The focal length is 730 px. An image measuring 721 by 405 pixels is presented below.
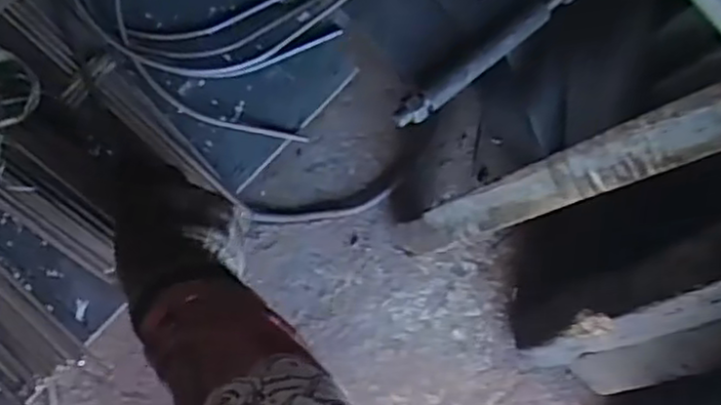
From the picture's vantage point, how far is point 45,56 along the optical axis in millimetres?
610

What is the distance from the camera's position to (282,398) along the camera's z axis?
318mm

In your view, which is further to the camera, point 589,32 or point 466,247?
point 466,247

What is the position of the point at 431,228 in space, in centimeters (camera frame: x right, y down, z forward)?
(9.2, 3.4, 95.0)

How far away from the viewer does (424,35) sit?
65.1cm

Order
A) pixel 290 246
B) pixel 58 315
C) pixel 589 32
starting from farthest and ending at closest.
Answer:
pixel 290 246, pixel 589 32, pixel 58 315

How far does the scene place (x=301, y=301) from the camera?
101.8 cm

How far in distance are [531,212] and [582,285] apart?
230 millimetres

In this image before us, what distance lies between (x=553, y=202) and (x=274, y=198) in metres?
0.401

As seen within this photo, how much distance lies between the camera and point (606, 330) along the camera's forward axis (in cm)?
84.7

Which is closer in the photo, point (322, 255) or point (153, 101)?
point (153, 101)

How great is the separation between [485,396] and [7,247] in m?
0.678

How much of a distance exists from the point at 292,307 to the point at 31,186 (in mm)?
479

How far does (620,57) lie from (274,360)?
0.649 metres

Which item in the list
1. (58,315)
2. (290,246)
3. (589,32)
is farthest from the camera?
(290,246)

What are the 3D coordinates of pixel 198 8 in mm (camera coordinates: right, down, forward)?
(-145, -174, 650)

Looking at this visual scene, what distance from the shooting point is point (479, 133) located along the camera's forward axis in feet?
3.420

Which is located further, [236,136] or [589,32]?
[589,32]

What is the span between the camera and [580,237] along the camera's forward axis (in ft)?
3.359

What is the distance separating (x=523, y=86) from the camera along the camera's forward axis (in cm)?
91.1

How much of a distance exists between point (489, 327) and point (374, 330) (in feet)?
0.540

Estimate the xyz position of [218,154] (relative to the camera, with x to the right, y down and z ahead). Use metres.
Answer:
(-0.126, -0.042, 0.640)

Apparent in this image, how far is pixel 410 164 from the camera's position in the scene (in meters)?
1.035
